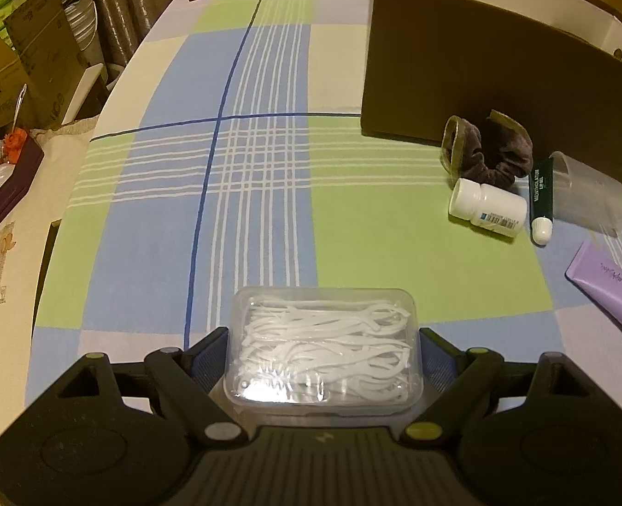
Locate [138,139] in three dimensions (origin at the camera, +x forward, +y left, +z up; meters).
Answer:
(0.254, 0.147, 0.096)

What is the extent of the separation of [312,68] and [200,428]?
313 millimetres

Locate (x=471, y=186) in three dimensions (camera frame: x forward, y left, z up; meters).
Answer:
(0.195, -0.099, 0.041)

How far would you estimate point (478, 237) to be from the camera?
0.675 ft

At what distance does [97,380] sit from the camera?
74mm

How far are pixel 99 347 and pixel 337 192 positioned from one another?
0.182m

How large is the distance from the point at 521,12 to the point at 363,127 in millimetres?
317

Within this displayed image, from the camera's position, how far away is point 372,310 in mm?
133

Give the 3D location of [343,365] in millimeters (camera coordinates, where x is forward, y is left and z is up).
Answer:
(118, -11, -40)

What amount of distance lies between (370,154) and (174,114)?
0.173 metres

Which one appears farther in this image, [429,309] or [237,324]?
[429,309]

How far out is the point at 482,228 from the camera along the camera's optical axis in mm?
209

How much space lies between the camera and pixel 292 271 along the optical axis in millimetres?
197

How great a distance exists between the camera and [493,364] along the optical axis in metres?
0.082

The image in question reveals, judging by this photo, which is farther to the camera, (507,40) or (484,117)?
(484,117)

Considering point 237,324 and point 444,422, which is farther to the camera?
point 237,324

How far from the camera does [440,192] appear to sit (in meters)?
0.224

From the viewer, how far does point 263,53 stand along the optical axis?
0.308 metres

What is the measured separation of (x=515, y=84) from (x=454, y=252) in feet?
0.401

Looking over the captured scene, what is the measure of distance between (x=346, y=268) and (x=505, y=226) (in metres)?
0.107

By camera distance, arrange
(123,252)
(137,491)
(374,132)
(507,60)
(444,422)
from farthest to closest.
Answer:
(374,132) → (123,252) → (507,60) → (444,422) → (137,491)

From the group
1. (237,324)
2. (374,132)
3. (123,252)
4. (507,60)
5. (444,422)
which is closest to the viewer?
(444,422)

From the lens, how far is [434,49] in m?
0.173
